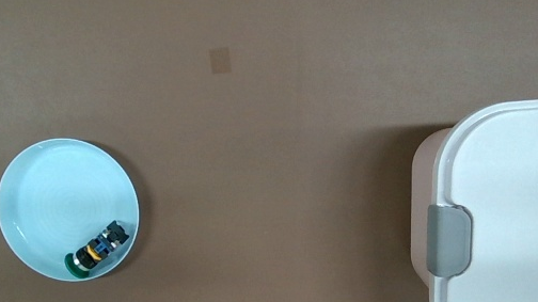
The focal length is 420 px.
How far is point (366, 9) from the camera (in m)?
0.47
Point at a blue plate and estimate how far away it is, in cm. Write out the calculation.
Pixel: (64, 189)
Edge pixels: (16, 157), (120, 262)
Size in pixels = sqrt((120 - 16)**2 + (262 - 157)**2) = 148 px
Actual size ~ 18.7 cm
Depth = focal length * actual size / size in pixels = 420 * 18.7 / 148 = 53.1 cm
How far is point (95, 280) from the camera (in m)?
0.56
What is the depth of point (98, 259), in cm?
51.0
